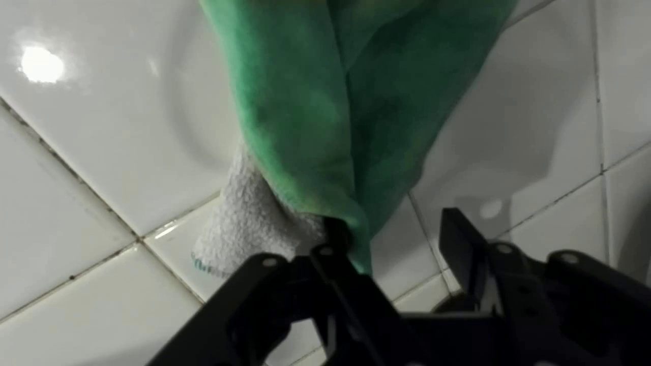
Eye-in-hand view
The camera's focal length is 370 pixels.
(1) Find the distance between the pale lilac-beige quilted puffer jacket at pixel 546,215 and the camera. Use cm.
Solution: Pale lilac-beige quilted puffer jacket not visible
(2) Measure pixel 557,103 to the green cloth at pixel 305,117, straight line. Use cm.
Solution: 13.6
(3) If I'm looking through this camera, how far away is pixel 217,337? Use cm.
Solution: 8.7
